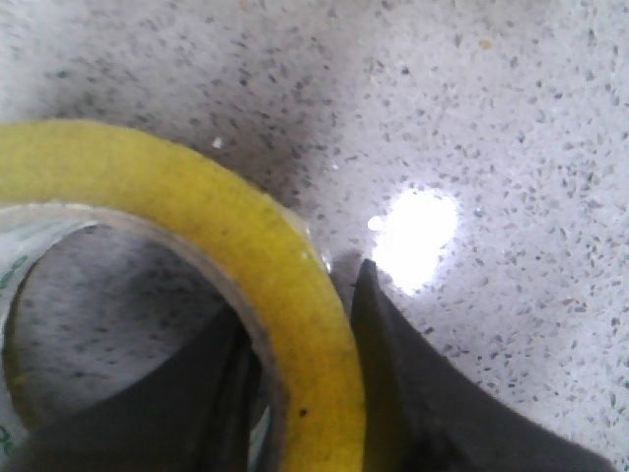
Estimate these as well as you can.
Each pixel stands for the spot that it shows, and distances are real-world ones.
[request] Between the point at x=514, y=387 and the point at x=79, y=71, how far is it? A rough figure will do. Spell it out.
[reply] One hundred fifty-three millimetres
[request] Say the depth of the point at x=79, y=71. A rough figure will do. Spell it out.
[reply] One hundred thirty-seven millimetres
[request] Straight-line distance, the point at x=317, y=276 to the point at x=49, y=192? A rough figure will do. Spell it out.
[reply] Forty-nine millimetres
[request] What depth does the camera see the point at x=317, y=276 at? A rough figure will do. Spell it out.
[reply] Eighty-eight millimetres
